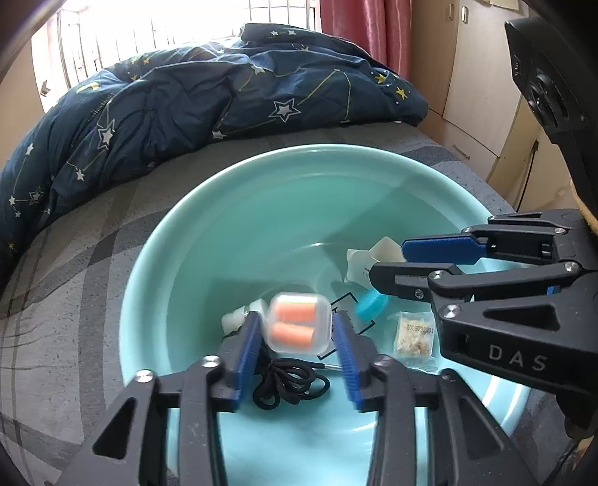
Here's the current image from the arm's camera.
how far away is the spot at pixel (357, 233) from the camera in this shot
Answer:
22.2 centimeters
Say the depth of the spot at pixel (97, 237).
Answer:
27.3 centimeters
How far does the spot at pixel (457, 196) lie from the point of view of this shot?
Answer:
15.1 centimeters
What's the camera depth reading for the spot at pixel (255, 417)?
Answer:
13.8 centimeters
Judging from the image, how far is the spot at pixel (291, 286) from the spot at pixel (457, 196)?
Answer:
17.0 centimeters
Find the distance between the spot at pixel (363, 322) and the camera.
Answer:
18.8 centimeters
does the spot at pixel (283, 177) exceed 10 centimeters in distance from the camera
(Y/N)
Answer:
Y
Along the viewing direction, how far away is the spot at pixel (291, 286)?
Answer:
21.3 centimeters
